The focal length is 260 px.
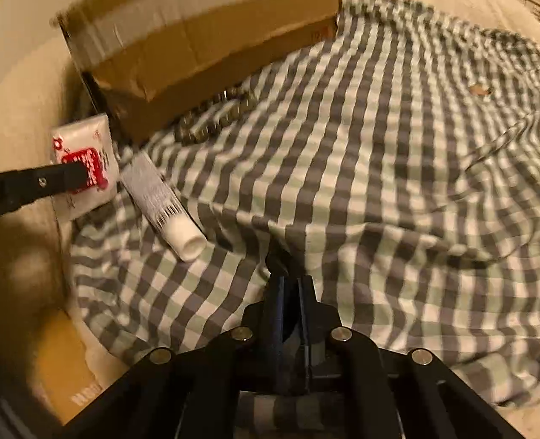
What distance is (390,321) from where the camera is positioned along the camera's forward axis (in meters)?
0.108

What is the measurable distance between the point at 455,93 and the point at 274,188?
0.206 metres

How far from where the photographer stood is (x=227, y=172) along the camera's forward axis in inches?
6.72

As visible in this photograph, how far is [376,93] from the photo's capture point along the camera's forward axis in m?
0.191

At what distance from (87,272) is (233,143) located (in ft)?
0.486

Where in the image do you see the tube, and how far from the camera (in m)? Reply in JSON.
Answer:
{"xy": [162, 201], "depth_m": 0.159}

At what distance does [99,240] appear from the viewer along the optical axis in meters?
0.170

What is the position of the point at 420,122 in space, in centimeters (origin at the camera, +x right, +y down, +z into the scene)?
(11.5, -7.5, 16.8)

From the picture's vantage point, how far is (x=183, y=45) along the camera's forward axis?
0.166 metres

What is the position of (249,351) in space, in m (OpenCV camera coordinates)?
(-0.007, 0.038, 0.069)

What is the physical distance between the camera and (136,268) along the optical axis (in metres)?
0.154

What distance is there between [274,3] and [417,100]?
6.13 inches

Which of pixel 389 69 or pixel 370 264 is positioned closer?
pixel 370 264

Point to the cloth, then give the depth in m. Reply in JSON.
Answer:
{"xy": [418, 142], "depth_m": 0.161}

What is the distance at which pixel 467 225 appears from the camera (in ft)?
0.400

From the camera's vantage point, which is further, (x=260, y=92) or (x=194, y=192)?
(x=260, y=92)

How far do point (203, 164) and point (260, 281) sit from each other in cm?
9.4

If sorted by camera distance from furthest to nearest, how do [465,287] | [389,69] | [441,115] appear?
[389,69] > [441,115] > [465,287]

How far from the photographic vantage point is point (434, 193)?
0.145 m
